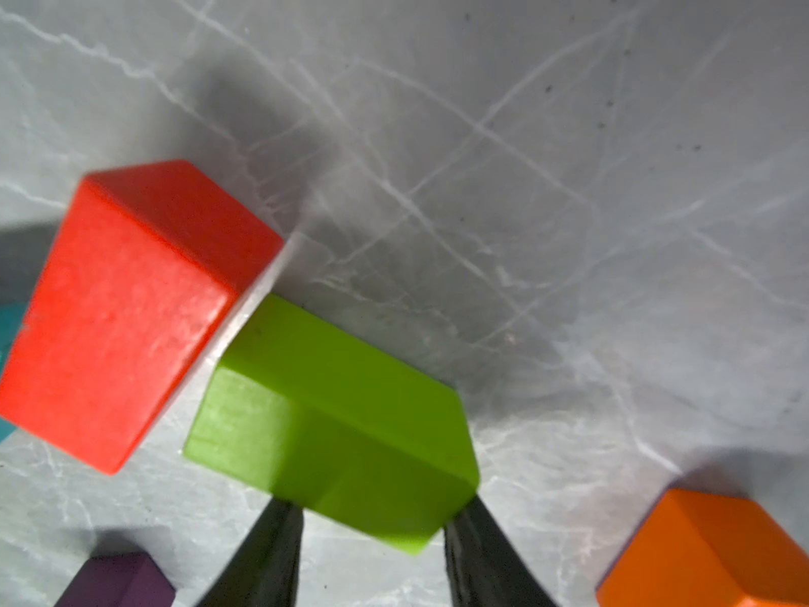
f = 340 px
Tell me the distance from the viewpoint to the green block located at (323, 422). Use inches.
2.8 inches.
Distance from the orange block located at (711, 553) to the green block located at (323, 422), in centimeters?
11.7 centimeters.
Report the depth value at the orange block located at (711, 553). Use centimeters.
9.5 centimeters.
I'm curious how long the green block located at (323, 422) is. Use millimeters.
61 millimeters.
